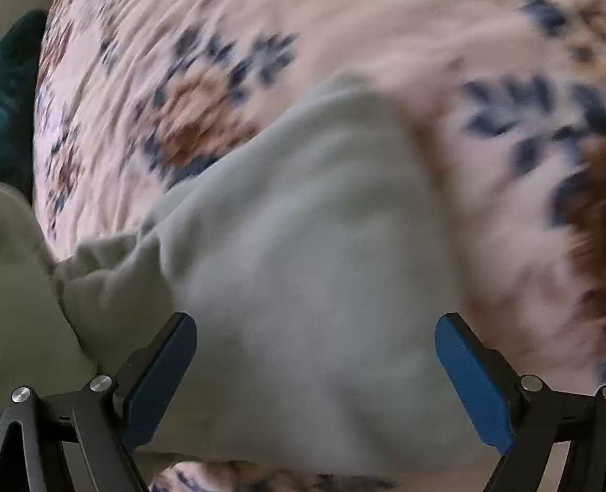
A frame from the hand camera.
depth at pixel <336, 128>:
6.0 inches
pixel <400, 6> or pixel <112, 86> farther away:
Pixel <112, 86>
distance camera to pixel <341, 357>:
5.8 inches
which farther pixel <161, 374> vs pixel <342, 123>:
Pixel <342, 123>
